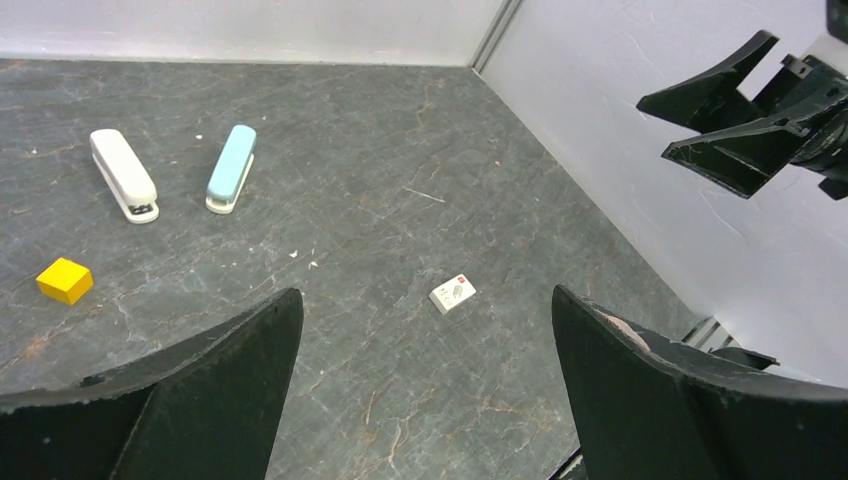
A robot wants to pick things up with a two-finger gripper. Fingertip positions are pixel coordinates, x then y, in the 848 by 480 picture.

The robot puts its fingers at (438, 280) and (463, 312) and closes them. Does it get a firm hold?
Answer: Yes

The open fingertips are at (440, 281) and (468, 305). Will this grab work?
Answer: Yes

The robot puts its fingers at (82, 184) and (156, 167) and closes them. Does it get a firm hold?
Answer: Yes

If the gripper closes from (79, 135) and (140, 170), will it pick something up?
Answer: No

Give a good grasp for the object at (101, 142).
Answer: [[95, 188], [149, 169]]

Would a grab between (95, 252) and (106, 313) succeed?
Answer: No

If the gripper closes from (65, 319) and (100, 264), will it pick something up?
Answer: Yes

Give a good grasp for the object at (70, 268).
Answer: [[64, 255], [68, 320]]

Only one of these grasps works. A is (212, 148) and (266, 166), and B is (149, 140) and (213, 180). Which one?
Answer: A

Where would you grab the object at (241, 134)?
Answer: [[209, 167], [253, 182]]

